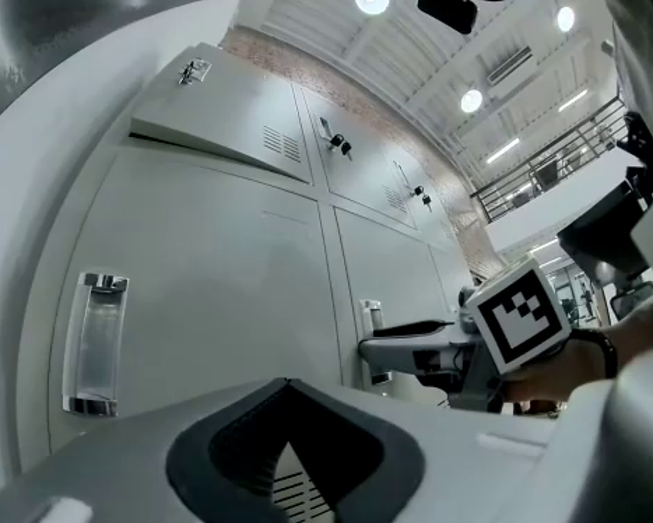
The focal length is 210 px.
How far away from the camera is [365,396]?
8.5 centimetres

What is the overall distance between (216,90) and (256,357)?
0.422m

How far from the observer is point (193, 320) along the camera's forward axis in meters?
0.149

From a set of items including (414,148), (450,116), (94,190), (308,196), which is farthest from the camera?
(450,116)

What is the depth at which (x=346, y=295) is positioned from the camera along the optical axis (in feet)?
0.888

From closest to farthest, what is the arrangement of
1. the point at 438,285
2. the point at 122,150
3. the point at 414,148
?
1. the point at 122,150
2. the point at 438,285
3. the point at 414,148

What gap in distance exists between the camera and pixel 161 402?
0.108 m

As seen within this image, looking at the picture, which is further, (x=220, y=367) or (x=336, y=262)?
(x=336, y=262)

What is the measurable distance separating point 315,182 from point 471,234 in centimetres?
315.2

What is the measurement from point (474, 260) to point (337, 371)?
2.755m

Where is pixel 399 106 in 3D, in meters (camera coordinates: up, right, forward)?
(3.163, 1.620, 3.881)

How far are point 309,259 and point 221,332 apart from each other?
135mm

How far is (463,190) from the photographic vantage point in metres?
3.711

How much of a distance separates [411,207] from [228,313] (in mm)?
514

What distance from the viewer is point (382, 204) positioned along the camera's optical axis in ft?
1.443

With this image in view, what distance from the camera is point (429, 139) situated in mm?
4072

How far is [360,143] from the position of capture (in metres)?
0.527

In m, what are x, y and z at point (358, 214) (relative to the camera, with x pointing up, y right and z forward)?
(0.080, 0.056, 0.367)

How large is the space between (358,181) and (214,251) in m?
0.332

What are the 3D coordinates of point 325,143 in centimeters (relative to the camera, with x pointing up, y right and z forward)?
(24.4, 0.4, 41.2)

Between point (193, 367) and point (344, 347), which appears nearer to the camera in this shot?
point (193, 367)

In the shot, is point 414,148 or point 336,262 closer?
point 336,262

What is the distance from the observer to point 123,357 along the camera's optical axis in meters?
0.102
